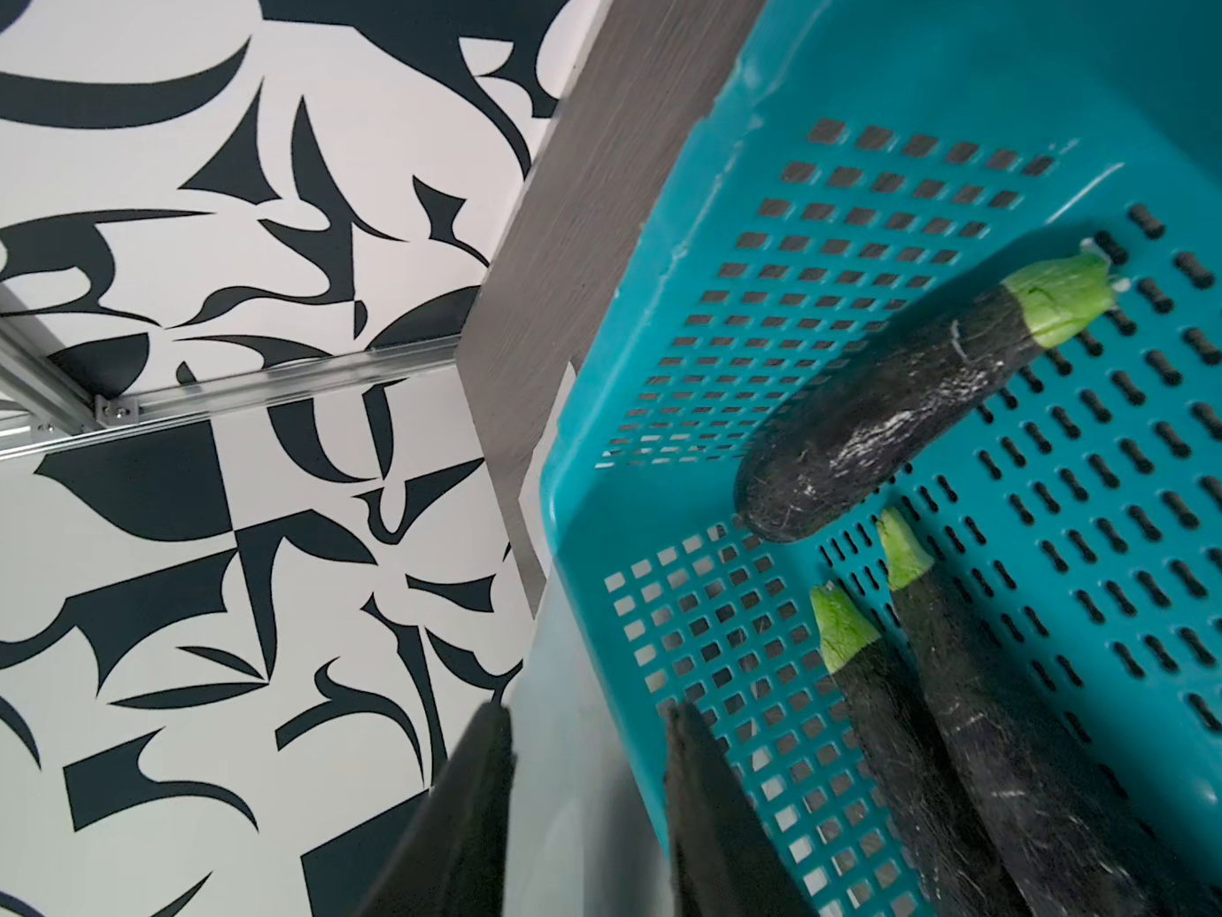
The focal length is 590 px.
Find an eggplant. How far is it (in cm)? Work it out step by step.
Position in the image: (892, 394)
Edges: (739, 514), (1069, 257)
Apparent size = sqrt((1069 - 739)^2 + (514 - 257)^2) = 418 px
Physical size: about 13.7 cm
Depth = focal length * physical size / apparent size = 590 * 13.7 / 418 = 19.3 cm
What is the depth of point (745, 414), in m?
0.242
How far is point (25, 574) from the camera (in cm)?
59.6
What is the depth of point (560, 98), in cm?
44.9
